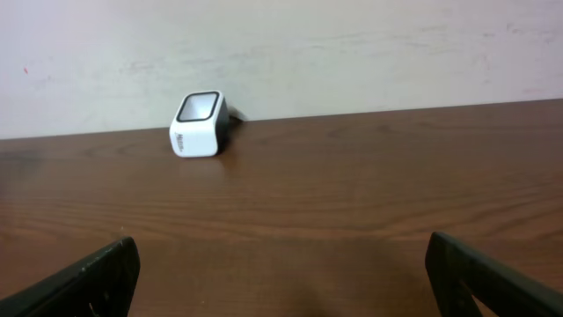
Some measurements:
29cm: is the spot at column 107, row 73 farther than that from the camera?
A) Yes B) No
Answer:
A
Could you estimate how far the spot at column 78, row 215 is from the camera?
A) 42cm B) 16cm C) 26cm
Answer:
A
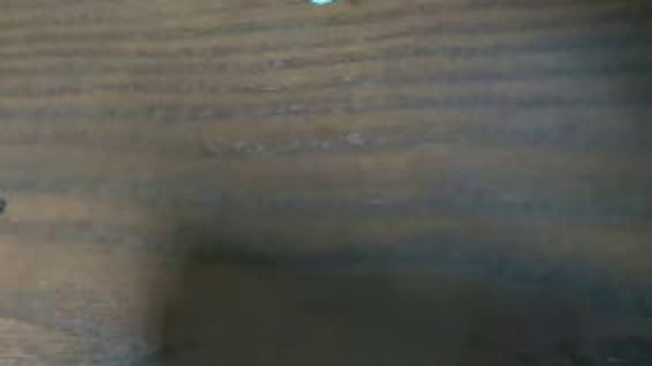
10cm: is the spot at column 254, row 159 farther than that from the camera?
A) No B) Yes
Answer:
B
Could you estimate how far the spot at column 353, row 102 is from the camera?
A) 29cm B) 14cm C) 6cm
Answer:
B
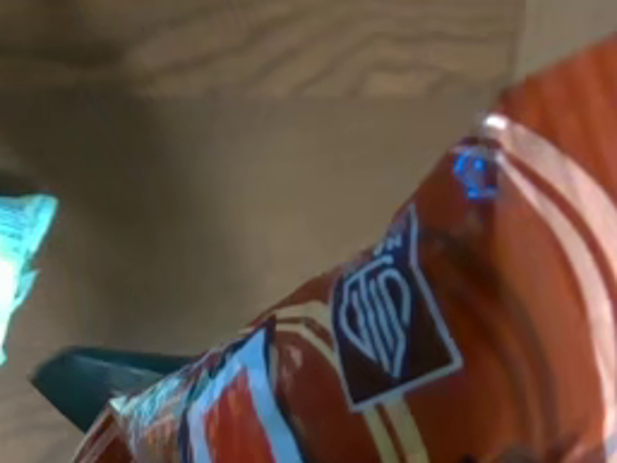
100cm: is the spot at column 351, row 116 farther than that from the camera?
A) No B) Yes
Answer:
A
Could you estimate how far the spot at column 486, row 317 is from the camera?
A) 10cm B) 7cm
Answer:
B
